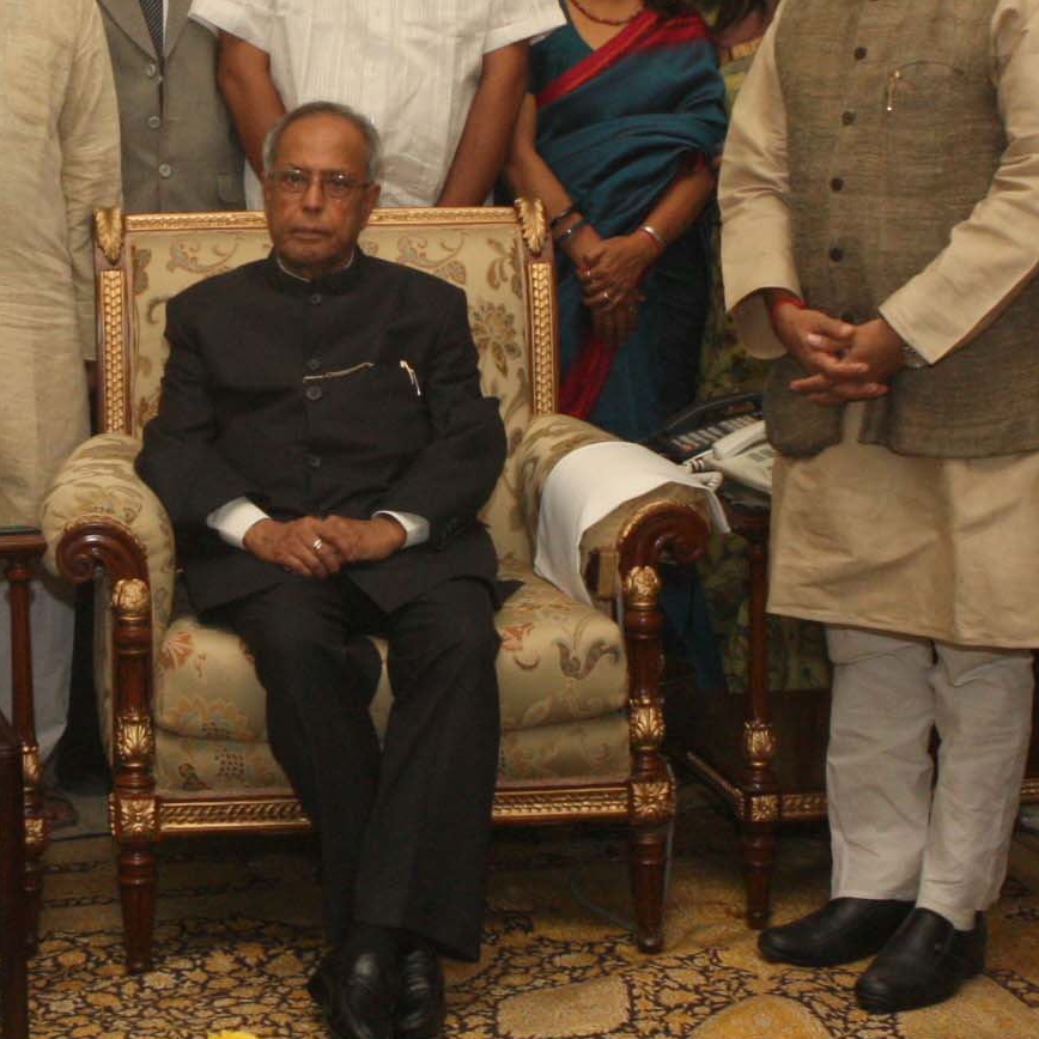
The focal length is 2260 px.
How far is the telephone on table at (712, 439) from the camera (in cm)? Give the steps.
Edges: (651, 445), (771, 446)
True size ≈ 19.2 cm
Size in the image = sqrt((771 - 651)^2 + (446 - 445)^2) = 120 px
Distance from the camera = focal length * true size / size in the image = 2260 * 19.2 / 120 = 361.6 cm
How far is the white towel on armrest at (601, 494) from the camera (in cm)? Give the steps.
Edges: (536, 530), (728, 530)
True size ≈ 29.0 cm
Size in the image = 728 - 536 = 192 px
Distance from the camera = focal length * true size / size in the image = 2260 * 29.0 / 192 = 341.4 cm
